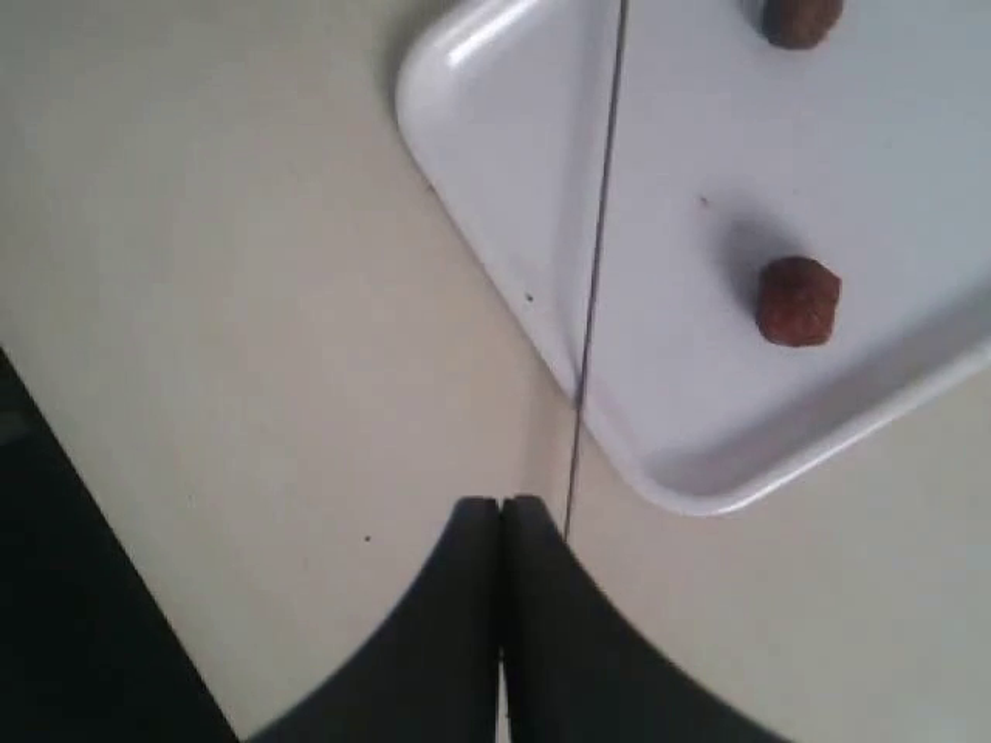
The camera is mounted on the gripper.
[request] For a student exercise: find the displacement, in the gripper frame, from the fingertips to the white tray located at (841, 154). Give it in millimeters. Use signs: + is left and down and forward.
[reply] -116, -43, 159
